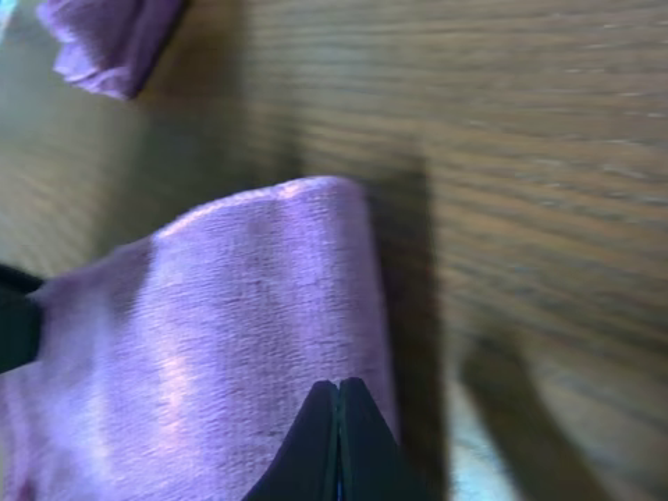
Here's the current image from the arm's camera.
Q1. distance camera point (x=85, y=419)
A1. 14.6 centimetres

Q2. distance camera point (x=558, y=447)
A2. 10.0 centimetres

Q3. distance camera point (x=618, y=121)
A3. 10.9 centimetres

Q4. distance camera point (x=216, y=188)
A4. 20.3 centimetres

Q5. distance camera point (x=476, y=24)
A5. 14.2 centimetres

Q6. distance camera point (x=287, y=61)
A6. 19.7 centimetres

